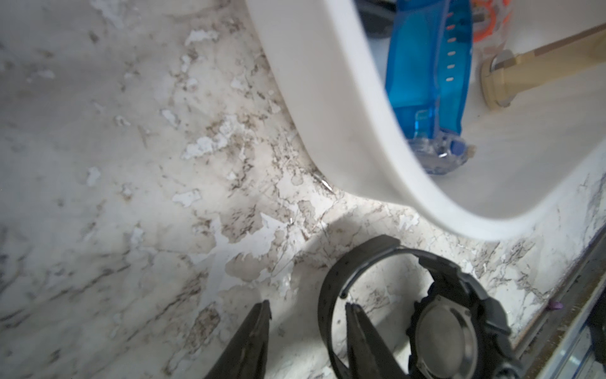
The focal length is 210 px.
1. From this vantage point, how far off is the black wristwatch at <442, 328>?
0.11m
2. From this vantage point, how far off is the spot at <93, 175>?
0.08m
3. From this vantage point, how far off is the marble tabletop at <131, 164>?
0.08m
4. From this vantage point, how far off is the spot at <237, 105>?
0.09m
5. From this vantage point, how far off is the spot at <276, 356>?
0.10m
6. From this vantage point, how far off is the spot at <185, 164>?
0.09m
